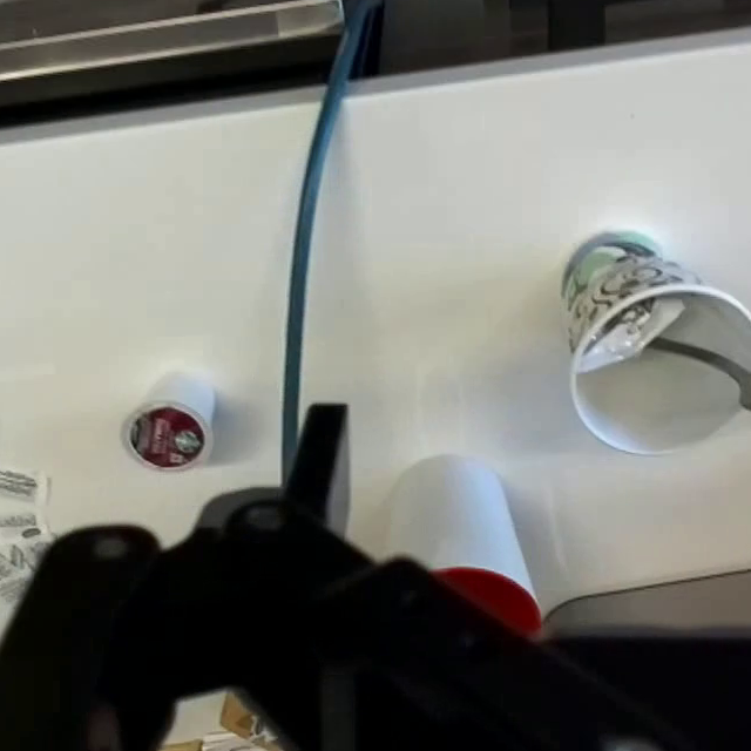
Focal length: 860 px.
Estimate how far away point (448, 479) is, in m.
0.516
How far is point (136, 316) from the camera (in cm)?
49.1
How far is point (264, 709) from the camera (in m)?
0.112
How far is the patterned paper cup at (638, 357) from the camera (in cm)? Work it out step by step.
Real span: about 8.5 cm
Endpoints: (589, 429), (694, 275)
Apparent span = sqrt((694 - 589)^2 + (429 - 275)^2) = 186 px
Distance from the camera = focal length * real span / apparent span = 860 * 8.5 / 186 = 39.3 cm
